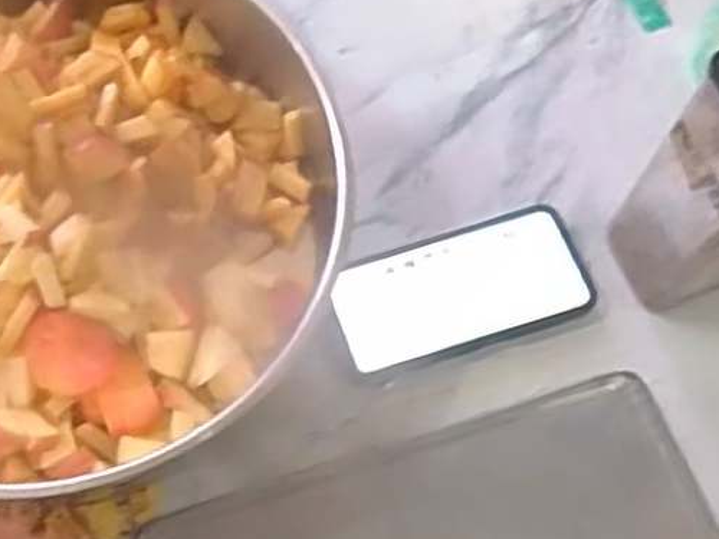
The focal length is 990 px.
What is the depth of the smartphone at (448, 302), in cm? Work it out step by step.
Opposite edges: (340, 332), (577, 251)
Physical size parallel to the image plane: about 16.1 cm
Size in pixels = sqrt((577 - 340)^2 + (332 - 251)^2) = 250 px
Depth = focal length * physical size / size in pixels = 990 * 16.1 / 250 = 63.8 cm
